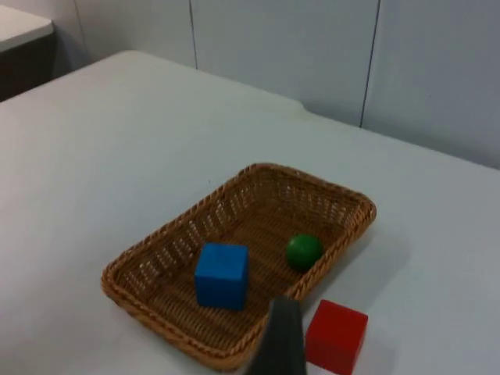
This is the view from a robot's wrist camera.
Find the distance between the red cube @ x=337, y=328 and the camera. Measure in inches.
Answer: 18.2 inches
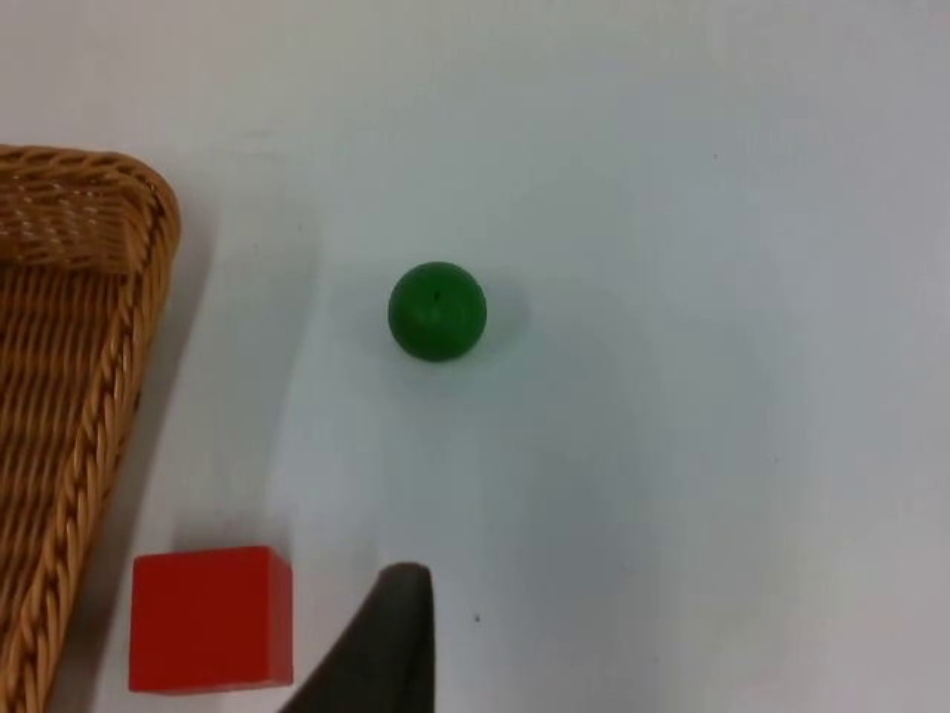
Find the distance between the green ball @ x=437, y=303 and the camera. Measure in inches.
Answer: 15.4 inches
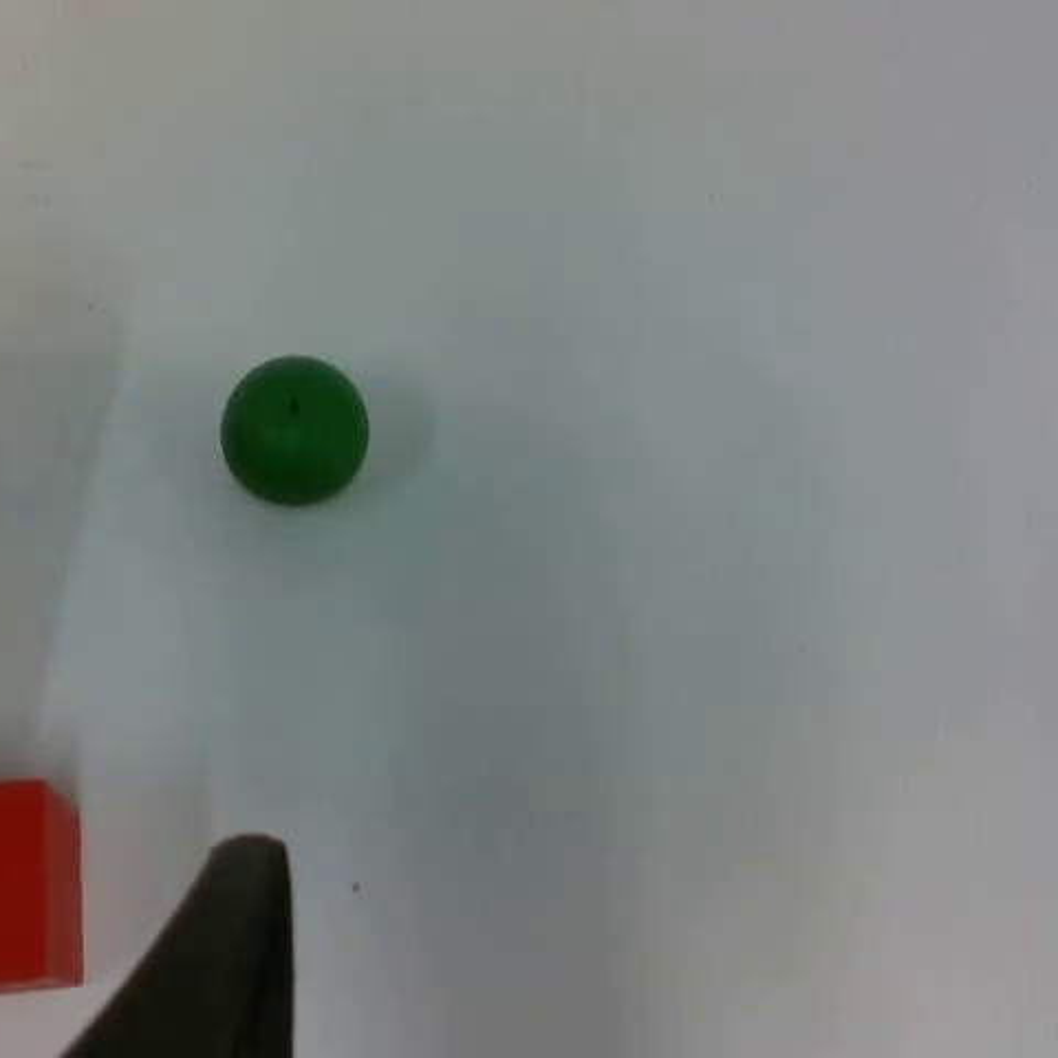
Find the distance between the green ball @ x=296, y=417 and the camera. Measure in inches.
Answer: 15.3 inches
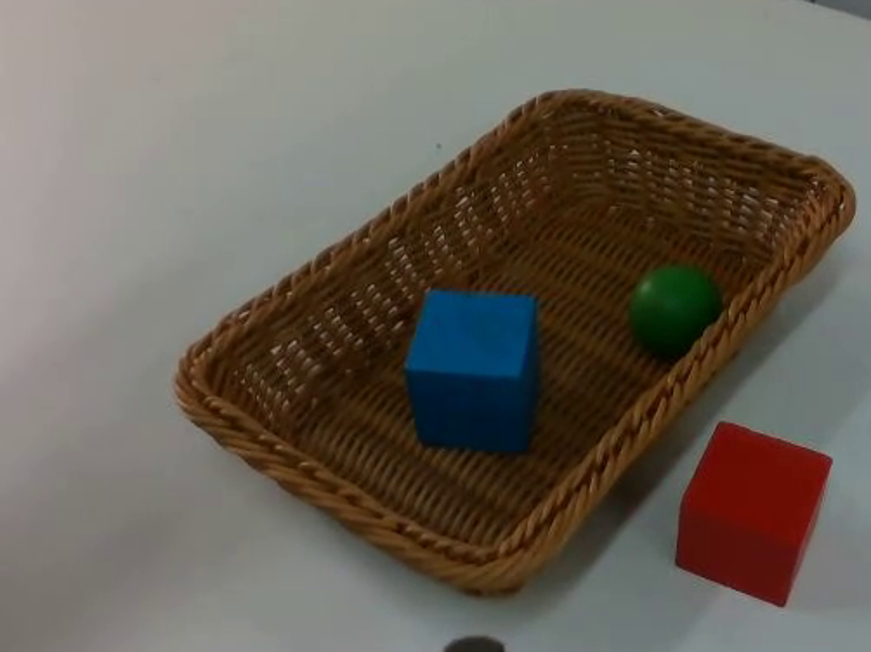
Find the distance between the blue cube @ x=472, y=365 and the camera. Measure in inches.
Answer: 17.5 inches
